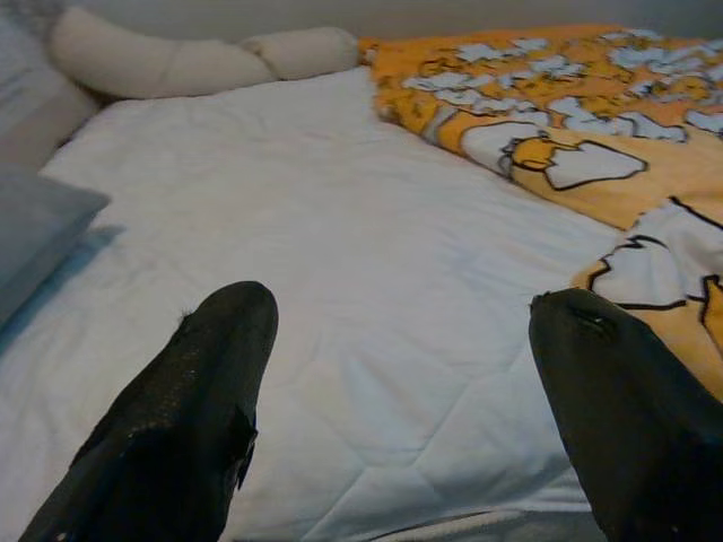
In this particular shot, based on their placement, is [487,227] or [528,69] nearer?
[487,227]

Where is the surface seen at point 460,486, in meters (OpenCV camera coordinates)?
(0.071, 0.162, 0.354)

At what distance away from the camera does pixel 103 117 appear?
1012 millimetres

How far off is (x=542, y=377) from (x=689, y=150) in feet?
2.09

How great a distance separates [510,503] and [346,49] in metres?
1.16

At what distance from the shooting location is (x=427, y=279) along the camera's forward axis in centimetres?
47.8

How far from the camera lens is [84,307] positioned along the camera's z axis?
1.537 feet

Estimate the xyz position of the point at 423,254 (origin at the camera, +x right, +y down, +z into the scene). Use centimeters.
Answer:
(6.2, -2.1, 51.4)

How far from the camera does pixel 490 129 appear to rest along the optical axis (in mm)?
698

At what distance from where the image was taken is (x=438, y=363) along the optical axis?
0.40m

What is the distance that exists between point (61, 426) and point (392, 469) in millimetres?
259

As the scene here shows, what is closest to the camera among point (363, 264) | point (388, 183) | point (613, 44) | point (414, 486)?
point (414, 486)

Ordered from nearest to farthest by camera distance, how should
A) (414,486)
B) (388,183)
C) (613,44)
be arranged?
(414,486), (388,183), (613,44)

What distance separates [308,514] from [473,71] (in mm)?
1024

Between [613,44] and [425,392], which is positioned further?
[613,44]

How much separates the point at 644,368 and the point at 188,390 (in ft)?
0.21

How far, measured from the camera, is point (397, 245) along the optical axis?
533mm

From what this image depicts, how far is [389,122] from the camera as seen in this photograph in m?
0.87

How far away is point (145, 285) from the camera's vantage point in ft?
1.63

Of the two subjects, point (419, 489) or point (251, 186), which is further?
point (251, 186)

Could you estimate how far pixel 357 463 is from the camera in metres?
0.35

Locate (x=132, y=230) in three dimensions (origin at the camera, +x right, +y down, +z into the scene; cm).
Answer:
(-30.4, -5.6, 59.7)

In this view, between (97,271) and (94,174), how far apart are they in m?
0.34
